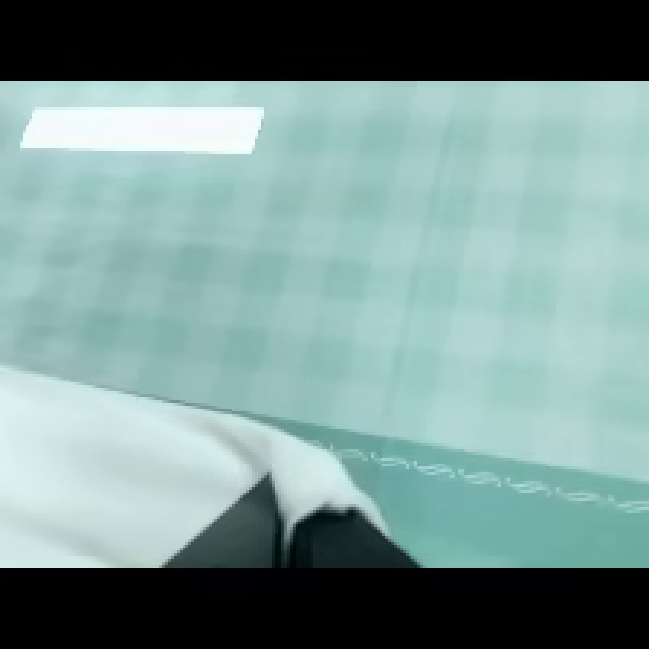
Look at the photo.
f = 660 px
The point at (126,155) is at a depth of 74.8 cm.
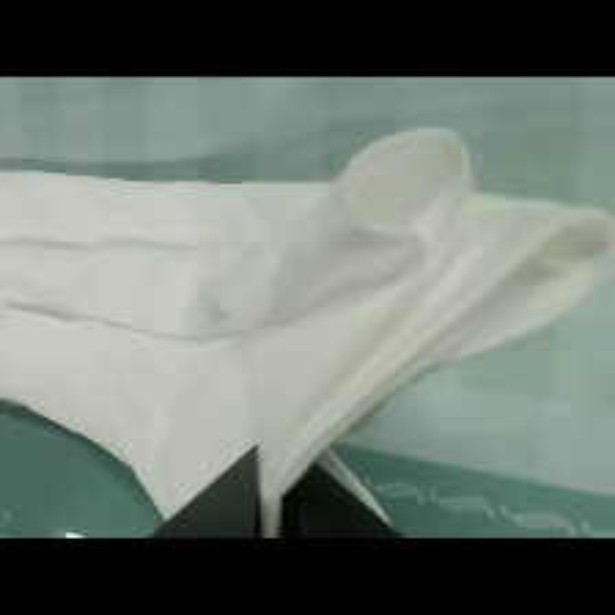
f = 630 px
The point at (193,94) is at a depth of 36.0 cm.
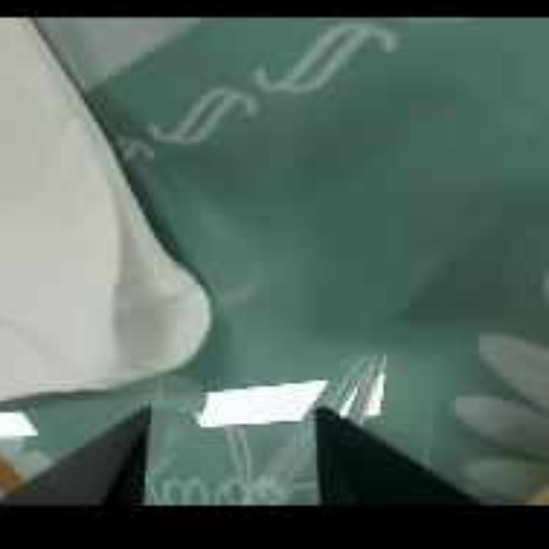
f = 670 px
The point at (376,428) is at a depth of 20.2 cm.
